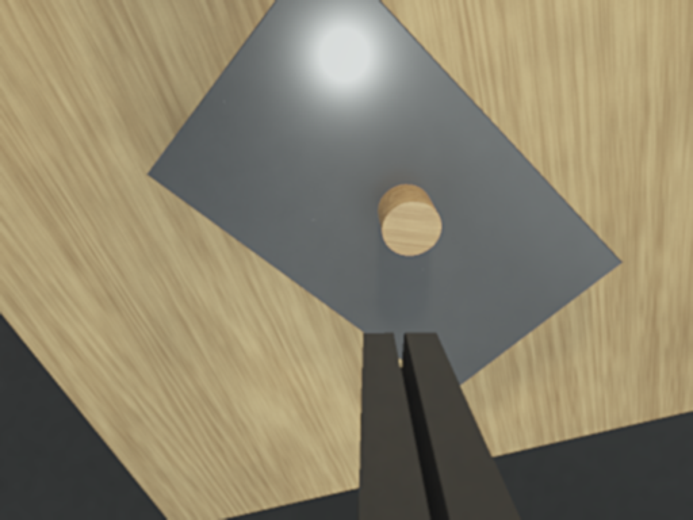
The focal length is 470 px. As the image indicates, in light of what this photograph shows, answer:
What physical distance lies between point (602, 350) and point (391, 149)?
206 mm

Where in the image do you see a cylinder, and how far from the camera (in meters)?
(408, 220), 0.198 meters

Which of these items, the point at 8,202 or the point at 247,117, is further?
the point at 8,202

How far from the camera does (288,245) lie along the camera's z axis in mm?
225

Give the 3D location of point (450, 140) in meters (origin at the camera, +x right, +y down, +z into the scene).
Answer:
(0.045, -0.052, 0.204)

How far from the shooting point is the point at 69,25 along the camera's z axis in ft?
0.673

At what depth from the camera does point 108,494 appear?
1792 millimetres

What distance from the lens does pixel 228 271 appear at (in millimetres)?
266

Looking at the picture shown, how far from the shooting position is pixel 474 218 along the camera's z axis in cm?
22.2

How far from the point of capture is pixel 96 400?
309mm

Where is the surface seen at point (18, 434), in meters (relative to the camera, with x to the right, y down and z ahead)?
(-1.136, 0.602, 1.624)

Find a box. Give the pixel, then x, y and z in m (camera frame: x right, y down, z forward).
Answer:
[356, 138], at (0.004, -0.052, 0.202)

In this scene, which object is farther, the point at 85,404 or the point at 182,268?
the point at 85,404

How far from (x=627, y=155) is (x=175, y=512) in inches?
15.57

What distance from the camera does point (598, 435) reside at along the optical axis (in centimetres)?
172.9

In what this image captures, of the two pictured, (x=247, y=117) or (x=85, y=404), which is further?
(x=85, y=404)

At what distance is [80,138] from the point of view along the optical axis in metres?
0.229

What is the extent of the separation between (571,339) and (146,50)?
28.8 centimetres

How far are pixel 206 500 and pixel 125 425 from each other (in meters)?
0.093
